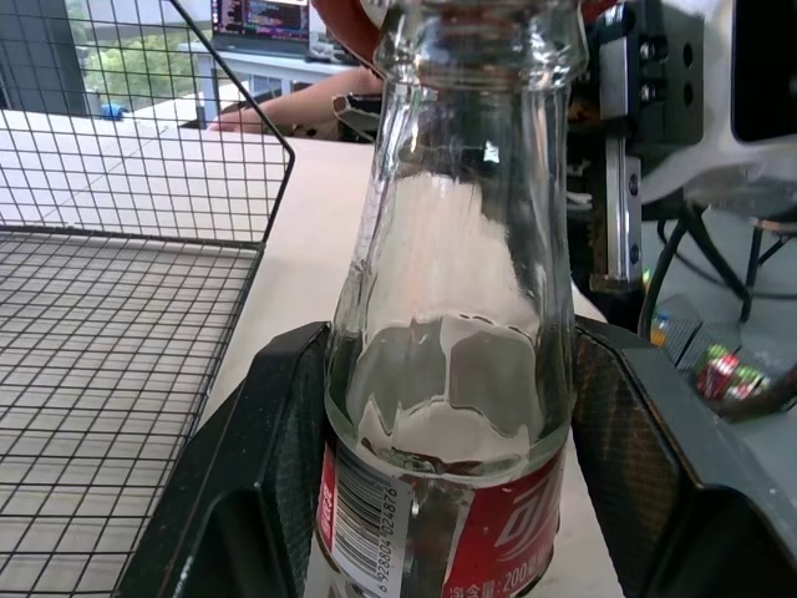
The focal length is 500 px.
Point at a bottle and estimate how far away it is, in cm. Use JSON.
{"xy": [455, 171], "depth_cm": 7.3}
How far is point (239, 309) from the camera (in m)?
0.28
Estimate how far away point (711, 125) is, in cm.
13.2
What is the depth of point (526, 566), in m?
0.09
